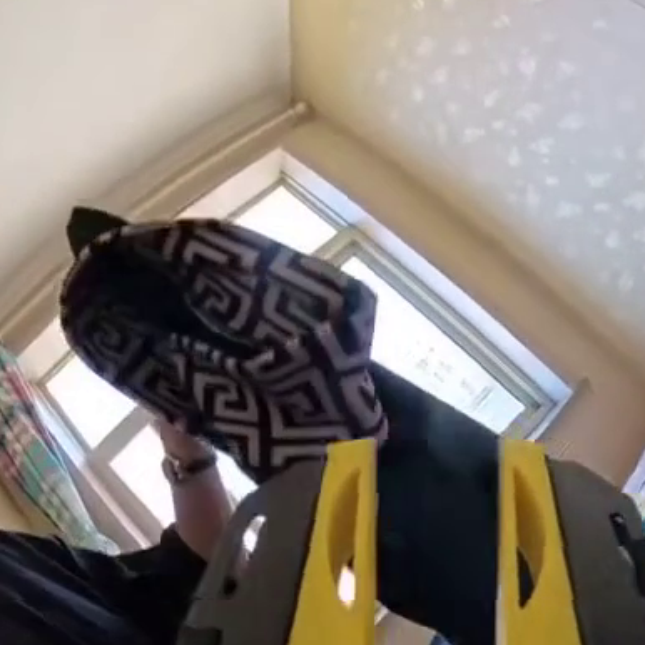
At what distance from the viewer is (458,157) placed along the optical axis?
2.07 meters

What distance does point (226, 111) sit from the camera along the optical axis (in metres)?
2.58

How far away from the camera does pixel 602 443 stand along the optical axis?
170.6 centimetres

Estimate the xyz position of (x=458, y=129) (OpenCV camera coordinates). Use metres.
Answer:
(0.548, -0.864, 1.954)

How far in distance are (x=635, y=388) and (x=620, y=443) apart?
11.28 inches

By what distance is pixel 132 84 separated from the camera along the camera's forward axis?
2.09m

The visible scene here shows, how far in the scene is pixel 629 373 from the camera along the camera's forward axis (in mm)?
1831

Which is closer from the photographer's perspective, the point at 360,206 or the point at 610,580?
the point at 610,580

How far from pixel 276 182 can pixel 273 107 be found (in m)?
0.46

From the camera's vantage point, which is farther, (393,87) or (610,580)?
(393,87)

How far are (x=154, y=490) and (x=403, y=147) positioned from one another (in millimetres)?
2000

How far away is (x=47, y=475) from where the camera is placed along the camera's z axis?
5.872 feet

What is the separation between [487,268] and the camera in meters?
2.18

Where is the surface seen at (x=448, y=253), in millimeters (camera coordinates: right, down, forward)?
(595, -352, 2243)

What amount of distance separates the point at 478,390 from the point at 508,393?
0.15m

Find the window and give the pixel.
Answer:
(441, 346)

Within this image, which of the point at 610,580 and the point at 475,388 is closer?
the point at 610,580

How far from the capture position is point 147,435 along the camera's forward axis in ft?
6.83
